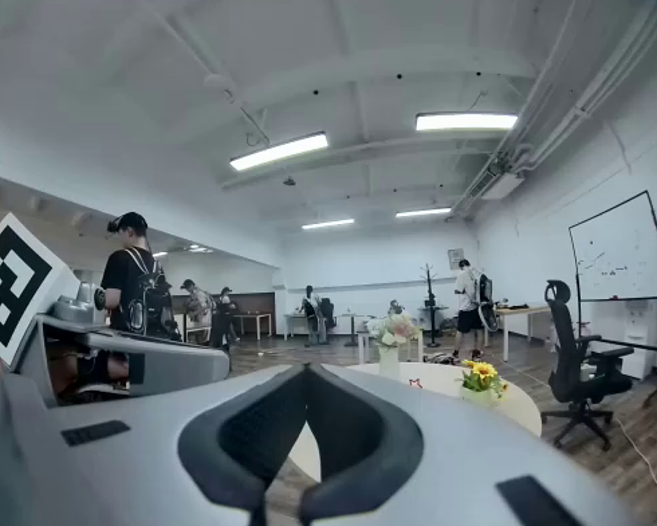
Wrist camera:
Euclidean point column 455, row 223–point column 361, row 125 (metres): 3.9
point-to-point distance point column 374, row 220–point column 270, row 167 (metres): 3.0
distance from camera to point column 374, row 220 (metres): 5.2
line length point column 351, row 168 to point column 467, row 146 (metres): 2.0
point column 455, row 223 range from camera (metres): 5.0
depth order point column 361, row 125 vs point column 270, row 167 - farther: point column 270, row 167
